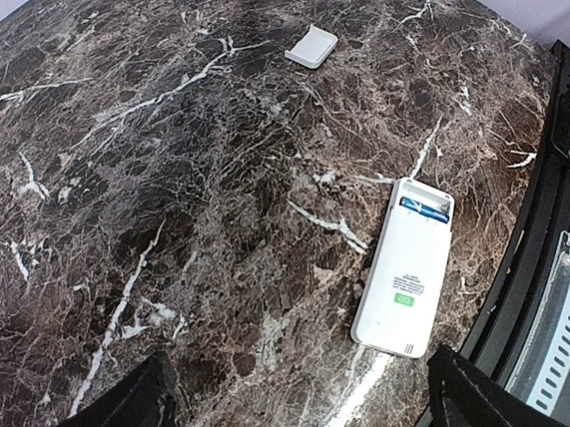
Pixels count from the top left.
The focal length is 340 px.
### If you stood in front of the camera looking at it, would the white remote control be on your right?
no

### For someone facing the lens head-on, which arm, left or right, would have to reach across their body to touch the white remote control?
right

